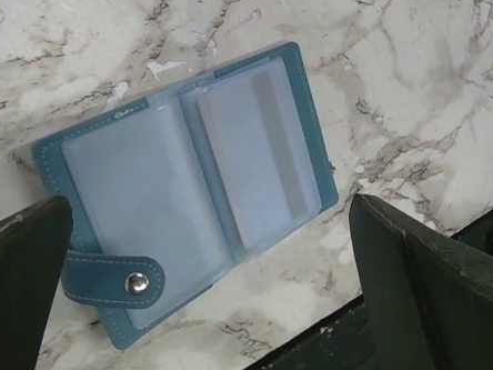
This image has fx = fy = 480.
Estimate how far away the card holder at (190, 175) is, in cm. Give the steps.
Actual span ≈ 10.0 cm
Edges: (151, 94), (224, 274)
Span in the image = sqrt((224 - 151)^2 + (274 - 94)^2) = 194 px
Depth = focal length * actual span / span in the image = 480 * 10.0 / 194 = 24.7 cm
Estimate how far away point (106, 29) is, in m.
0.223
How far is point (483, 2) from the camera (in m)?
0.393
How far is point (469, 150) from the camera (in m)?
0.390
